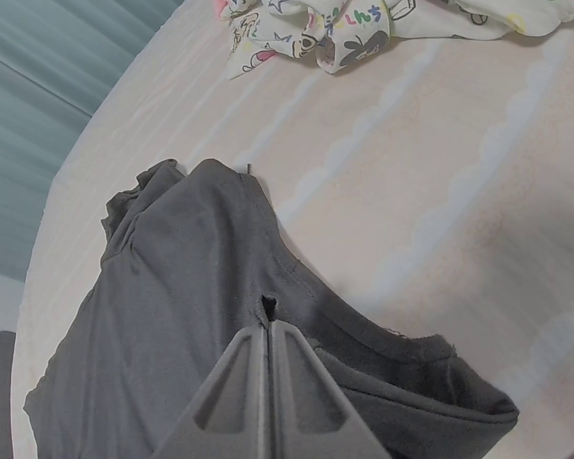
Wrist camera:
Input: For this image, determine the depth of the spot at (507, 131). Measure in cm.
Output: about 11.8 centimetres
Input: What's the distance to the spot at (183, 12) from the camera position in cm?
Output: about 69.3 centimetres
Input: In three-dimensional space, how far apart are the spot at (507, 131) and the spot at (115, 41) in cm?
Output: about 160.9 centimetres
Input: need distance the spot at (30, 46) to the spot at (183, 12)
Measure in cm.
Output: about 94.5 centimetres
Input: How far from the camera would you say the spot at (30, 46) is in cm?
Output: about 79.9 centimetres
Input: Give me the range from the camera to the spot at (115, 41). Measure in cm.
Output: about 101.8 centimetres
Input: Not the pixel distance, the real one: how far is the spot at (135, 168) from the spot at (347, 352) in cm?
Output: about 38.5 centimetres
Input: What's the distance from my viewpoint to the spot at (347, 352) in cm?
Output: about 13.1 centimetres
